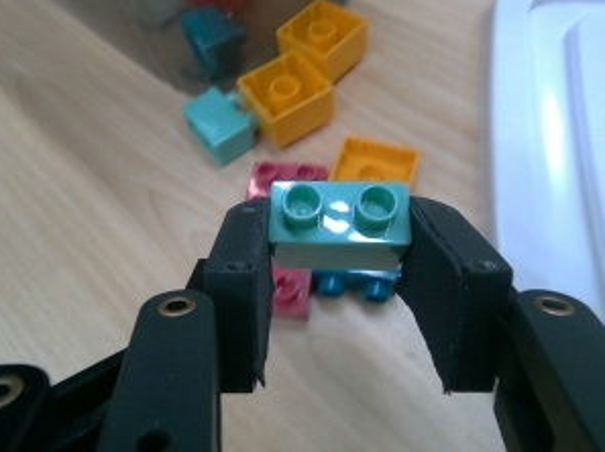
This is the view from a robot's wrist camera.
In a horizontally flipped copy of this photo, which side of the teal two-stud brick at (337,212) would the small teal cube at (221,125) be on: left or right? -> right
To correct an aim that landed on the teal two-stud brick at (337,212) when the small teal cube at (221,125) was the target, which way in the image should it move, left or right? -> left
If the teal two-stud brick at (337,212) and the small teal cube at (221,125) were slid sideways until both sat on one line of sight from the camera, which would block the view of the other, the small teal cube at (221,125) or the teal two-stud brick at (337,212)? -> the teal two-stud brick
